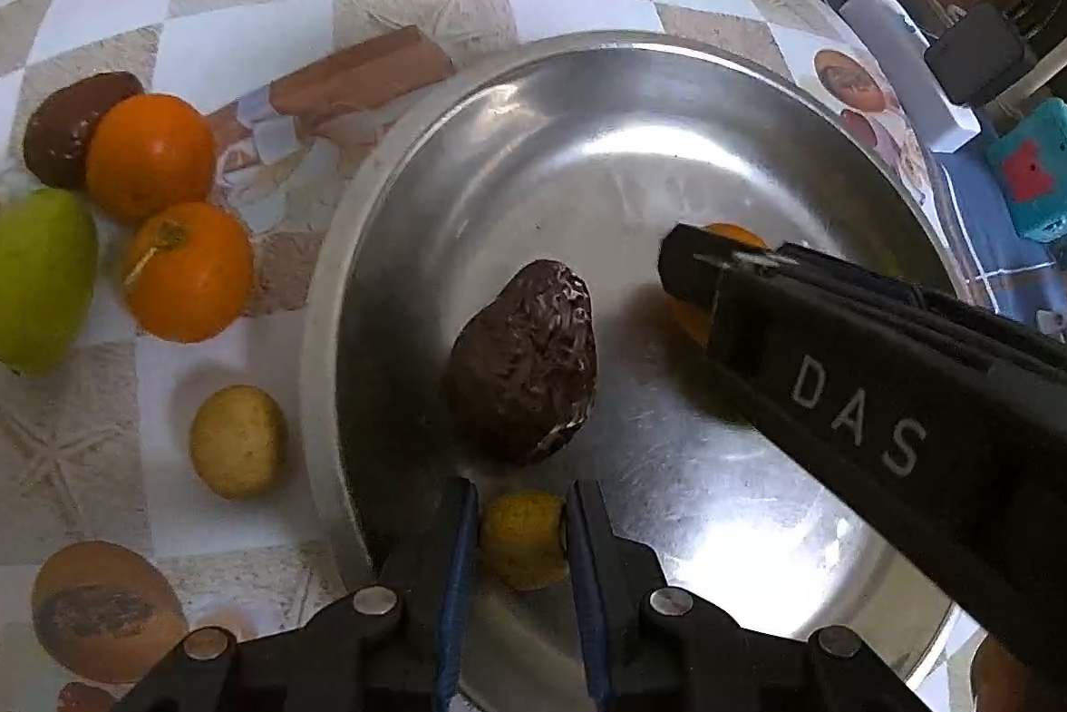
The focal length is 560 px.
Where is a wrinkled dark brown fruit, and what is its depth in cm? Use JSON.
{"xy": [522, 362], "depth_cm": 12.4}
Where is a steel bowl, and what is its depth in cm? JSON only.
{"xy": [573, 150], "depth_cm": 17.5}
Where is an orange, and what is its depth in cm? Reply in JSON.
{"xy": [150, 153], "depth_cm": 11.6}
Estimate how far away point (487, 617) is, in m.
0.13
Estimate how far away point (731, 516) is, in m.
0.16
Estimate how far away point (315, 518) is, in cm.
13.1
